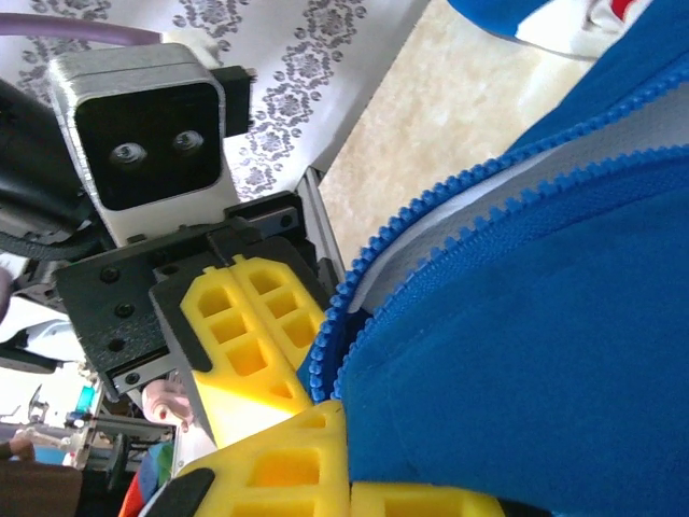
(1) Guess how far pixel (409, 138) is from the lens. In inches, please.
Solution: 16.5 inches
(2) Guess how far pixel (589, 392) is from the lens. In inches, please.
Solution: 2.2 inches
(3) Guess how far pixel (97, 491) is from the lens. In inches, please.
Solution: 89.4 inches
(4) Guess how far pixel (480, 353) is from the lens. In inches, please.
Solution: 2.4 inches
